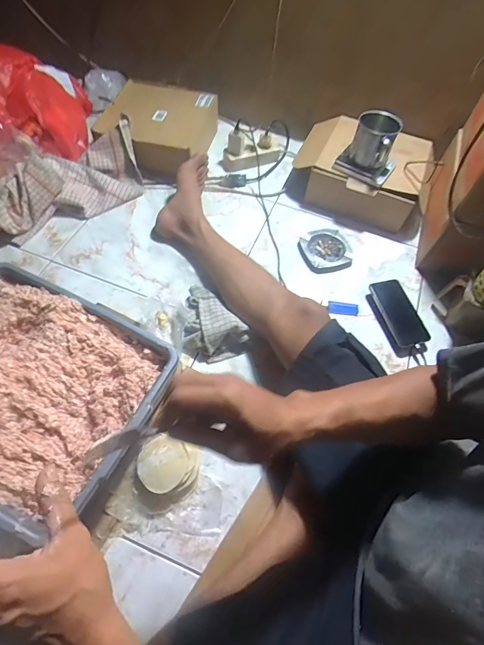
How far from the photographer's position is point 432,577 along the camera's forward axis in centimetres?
29.3

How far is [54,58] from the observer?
1137mm

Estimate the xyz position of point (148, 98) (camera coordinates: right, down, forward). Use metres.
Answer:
(-0.239, -0.574, 0.897)

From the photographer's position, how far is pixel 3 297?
1.922 feet

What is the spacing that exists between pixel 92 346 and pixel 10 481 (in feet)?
0.681

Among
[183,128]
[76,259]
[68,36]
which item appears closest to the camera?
[76,259]

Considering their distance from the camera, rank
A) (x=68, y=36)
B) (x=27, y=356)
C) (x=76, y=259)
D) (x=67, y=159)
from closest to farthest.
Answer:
(x=27, y=356), (x=76, y=259), (x=67, y=159), (x=68, y=36)

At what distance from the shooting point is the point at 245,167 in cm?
96.0

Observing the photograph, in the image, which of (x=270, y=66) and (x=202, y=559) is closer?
(x=202, y=559)

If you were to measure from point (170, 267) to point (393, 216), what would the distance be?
571 mm

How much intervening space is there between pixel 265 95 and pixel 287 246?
1.992 feet

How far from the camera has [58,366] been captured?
1.750ft

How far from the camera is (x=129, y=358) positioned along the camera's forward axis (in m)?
0.558

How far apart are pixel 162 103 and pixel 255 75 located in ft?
0.992

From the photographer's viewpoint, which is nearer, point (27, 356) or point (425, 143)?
point (27, 356)

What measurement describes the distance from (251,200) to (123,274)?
1.266 feet

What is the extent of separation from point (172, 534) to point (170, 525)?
0.041ft

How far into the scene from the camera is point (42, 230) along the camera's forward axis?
0.830 meters

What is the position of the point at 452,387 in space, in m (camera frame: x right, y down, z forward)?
(0.220, 0.068, 0.367)

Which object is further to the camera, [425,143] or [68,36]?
[68,36]

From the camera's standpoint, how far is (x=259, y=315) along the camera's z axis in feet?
2.185

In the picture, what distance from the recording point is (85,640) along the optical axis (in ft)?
0.791

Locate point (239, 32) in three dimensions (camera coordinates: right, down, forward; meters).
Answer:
(-0.005, -0.711, 0.859)
